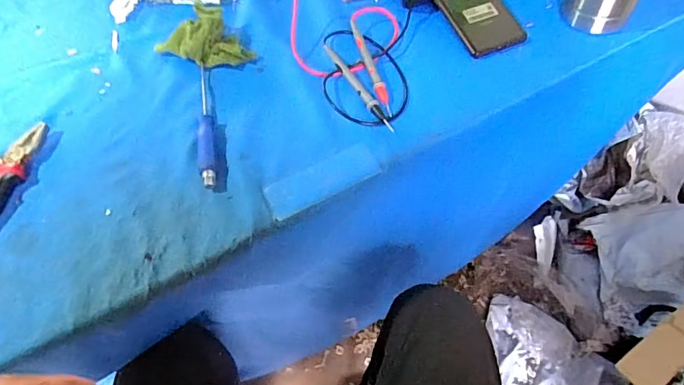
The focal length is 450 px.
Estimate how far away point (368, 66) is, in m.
0.514
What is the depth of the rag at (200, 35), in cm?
54.8
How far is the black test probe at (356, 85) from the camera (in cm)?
50.3
